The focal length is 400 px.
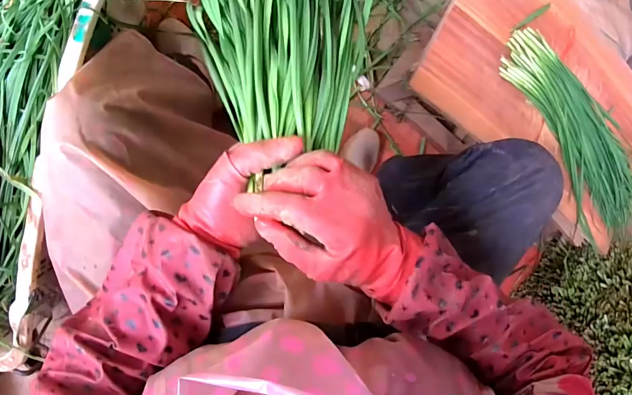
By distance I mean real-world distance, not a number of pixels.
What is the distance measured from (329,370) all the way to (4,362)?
1.648ft

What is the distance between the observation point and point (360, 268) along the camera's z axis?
294 mm

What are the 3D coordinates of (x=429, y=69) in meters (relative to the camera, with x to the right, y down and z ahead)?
(0.167, -0.186, 0.547)

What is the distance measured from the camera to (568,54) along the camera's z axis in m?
0.604

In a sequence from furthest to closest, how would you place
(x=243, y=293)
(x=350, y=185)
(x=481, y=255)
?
(x=481, y=255) > (x=243, y=293) > (x=350, y=185)

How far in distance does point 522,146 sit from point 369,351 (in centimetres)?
36.2

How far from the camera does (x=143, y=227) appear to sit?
31.8cm

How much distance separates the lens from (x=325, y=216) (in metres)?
0.272

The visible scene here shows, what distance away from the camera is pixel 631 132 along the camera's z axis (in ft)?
2.124

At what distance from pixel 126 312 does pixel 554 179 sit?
50.6 centimetres

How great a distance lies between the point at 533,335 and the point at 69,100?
519 millimetres

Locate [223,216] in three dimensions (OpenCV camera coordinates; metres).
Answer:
(-0.075, 0.015, 0.318)

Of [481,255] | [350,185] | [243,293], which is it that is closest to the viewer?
[350,185]

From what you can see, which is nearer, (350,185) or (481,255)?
(350,185)

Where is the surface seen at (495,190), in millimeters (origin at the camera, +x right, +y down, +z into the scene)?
(223, -9, 463)

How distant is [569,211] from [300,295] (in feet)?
1.834

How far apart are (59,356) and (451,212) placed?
17.86 inches

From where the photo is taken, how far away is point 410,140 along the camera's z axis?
86.2 centimetres

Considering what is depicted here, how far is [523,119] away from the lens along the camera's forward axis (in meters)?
0.592

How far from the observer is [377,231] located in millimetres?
295

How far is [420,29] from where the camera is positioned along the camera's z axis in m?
0.824
